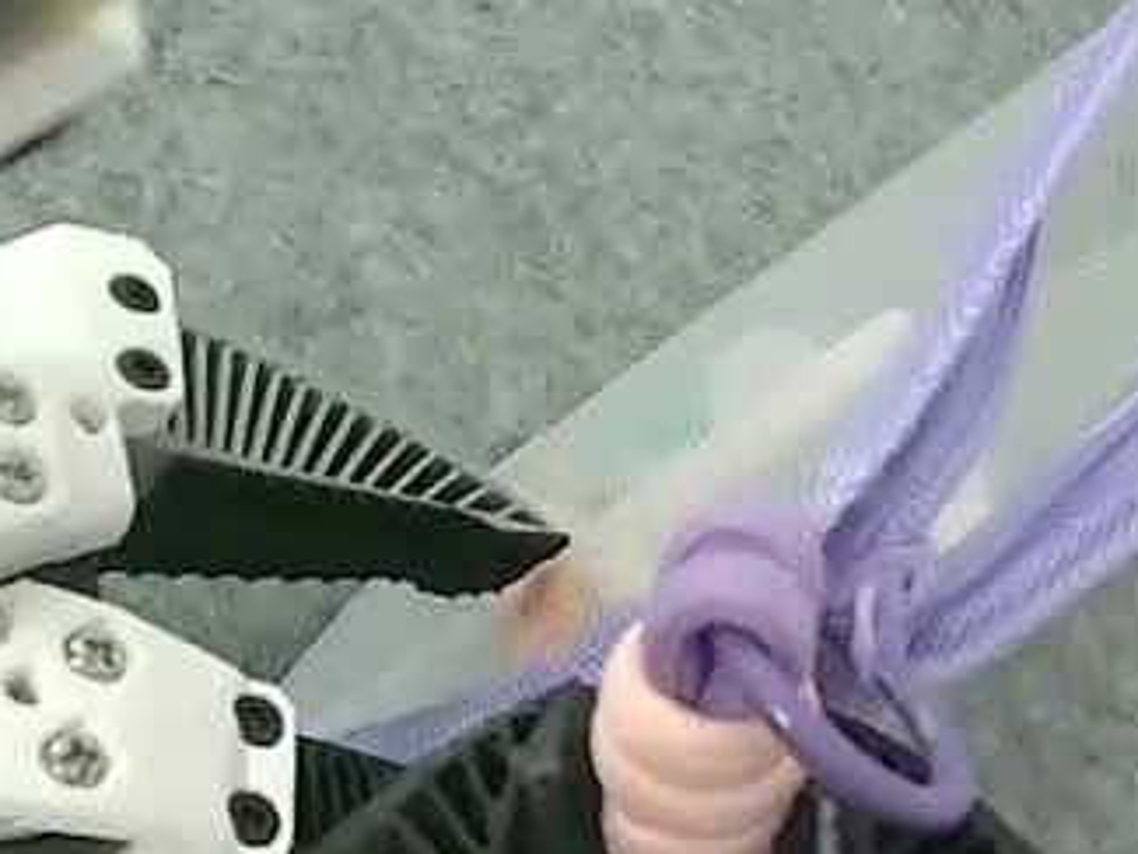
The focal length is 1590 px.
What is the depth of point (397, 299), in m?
0.359
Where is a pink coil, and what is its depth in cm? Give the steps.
Position in the image: (705, 789)
Edge pixels: (604, 829), (779, 829)
Apparent span = 779 - 604 = 175 px
Real span ≈ 1.4 cm
Distance from the camera = focal length * real span / apparent span = 1590 * 1.4 / 175 = 12.7 cm
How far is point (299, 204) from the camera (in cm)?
35.8
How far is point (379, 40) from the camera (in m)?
0.381
